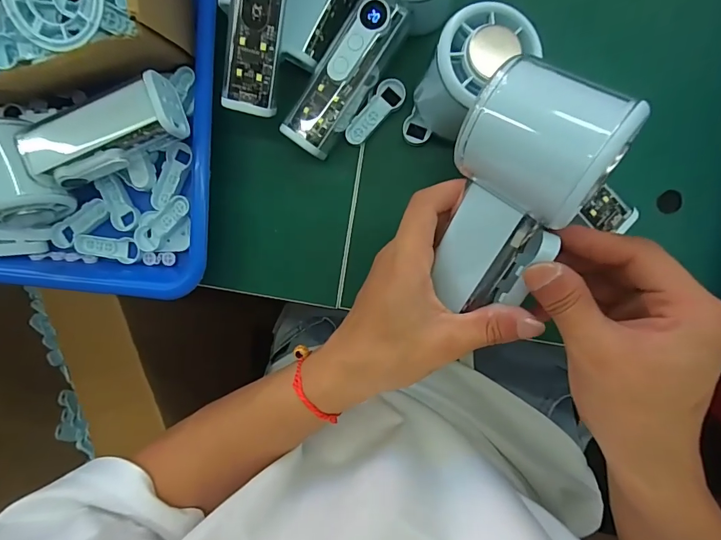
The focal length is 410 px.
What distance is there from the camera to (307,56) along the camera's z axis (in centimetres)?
26.3

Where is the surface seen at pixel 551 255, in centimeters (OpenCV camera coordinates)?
(9.0, -0.7, 19.3)

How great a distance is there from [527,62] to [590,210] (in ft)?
0.36

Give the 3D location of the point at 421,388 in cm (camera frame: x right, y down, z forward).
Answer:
(4.9, 9.4, 32.0)

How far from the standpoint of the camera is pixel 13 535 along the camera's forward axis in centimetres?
21.8

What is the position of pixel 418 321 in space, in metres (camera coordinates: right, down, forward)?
(0.030, 0.027, 0.210)

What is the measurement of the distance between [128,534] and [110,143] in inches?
9.13

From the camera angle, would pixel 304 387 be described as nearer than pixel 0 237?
Yes

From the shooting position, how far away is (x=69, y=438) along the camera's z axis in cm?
73.5

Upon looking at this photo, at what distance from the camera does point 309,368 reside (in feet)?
0.79

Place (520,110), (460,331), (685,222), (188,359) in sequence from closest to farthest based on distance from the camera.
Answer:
(520,110)
(460,331)
(685,222)
(188,359)

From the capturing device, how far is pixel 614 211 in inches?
9.55

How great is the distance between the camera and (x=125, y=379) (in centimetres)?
50.9

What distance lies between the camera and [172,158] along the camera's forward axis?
297mm

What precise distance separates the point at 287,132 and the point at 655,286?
210 mm

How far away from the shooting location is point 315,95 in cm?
25.5

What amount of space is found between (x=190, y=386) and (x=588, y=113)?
0.49m

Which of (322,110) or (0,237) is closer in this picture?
(322,110)

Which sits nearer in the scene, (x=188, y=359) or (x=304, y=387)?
(x=304, y=387)

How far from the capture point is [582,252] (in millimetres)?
191

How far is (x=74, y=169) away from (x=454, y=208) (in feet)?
0.81

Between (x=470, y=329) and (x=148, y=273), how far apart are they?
0.23m

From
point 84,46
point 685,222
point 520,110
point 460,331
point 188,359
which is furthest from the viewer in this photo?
point 188,359
